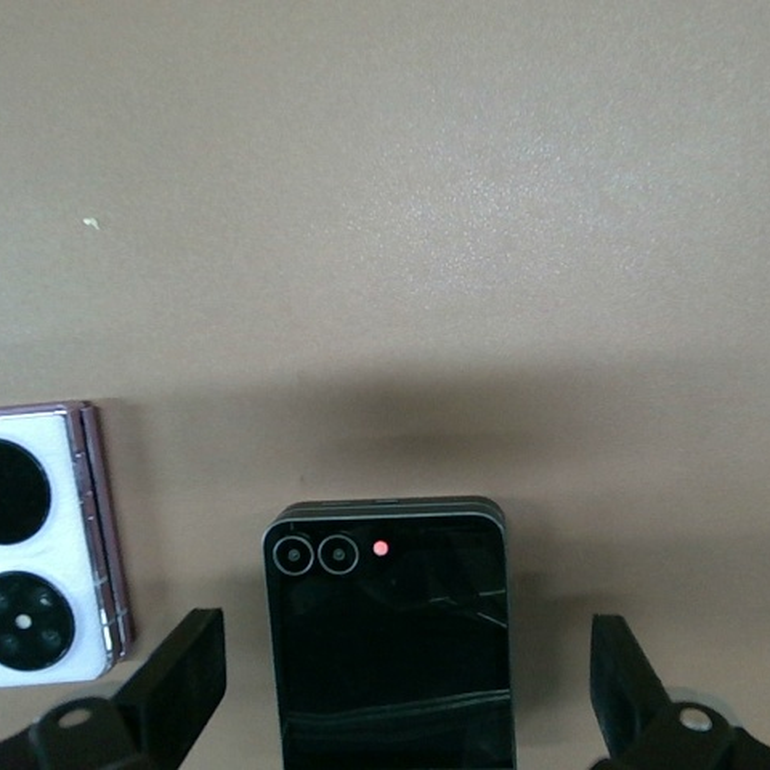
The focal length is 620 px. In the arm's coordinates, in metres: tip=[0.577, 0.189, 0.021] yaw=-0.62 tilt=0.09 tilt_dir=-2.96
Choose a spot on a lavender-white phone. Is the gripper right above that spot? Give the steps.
Lavender-white phone: at (20, 546)
Where the gripper would land: (416, 601)
Error right in the image ≈ -0.118 m
Error up in the image ≈ 0.015 m
Image right, in the arm's axes = (cos(yaw), sin(yaw)) = (cos(-0.62), sin(-0.62)) = (0.814, -0.581)
Image up, in the arm's axes = (-sin(yaw), cos(yaw)) = (0.581, 0.814)
Move = error right × image right + error up × image up = -0.118 × (0.814, -0.581) + 0.015 × (0.581, 0.814) = (-0.087, 0.081) m
Target = tip + move = (0.577, 0.189) + (-0.087, 0.081) = (0.490, 0.270) m
Length of the move = √((-0.087)² + 0.081²) = 0.119 m
Lined up (within 0.02 m)? 0.119 ≥ 0.02, so no
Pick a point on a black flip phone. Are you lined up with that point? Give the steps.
Black flip phone: at (390, 634)
Where the gripper would land: (416, 601)
Error right in the image ≈ -0.009 m
Error up in the image ≈ -0.010 m
Image right, in the arm's axes = (cos(yaw), sin(yaw)) = (cos(-0.62), sin(-0.62)) = (0.814, -0.581)
Image up, in the arm's axes = (-sin(yaw), cos(yaw)) = (0.581, 0.814)
Move = error right × image right + error up × image up = -0.009 × (0.814, -0.581) + (-0.010) × (0.581, 0.814) = (-0.013, -0.003) m
Target = tip + move = (0.577, 0.189) + (-0.013, -0.003) = (0.564, 0.186) m
Length of the move = √((-0.013)² + (-0.003)²) = 0.013 m
Lined up (within 0.02 m)? 0.013 < 0.02, so yes
